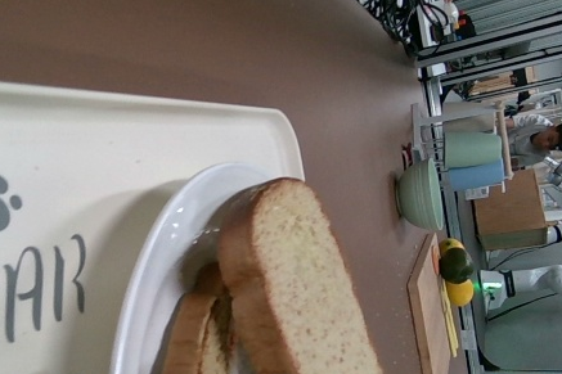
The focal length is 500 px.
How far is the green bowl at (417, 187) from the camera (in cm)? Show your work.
True span ≈ 10.1 cm
Edge pixels: (414, 163), (422, 227)
Span in pixels = √((422 - 414)² + (227 - 163)²) = 64 px
Depth = focal length · true span / span in pixels = 500 · 10.1 / 64 = 78.9 cm
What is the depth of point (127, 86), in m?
0.23
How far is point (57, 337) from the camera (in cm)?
17.7
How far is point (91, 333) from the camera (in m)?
0.19
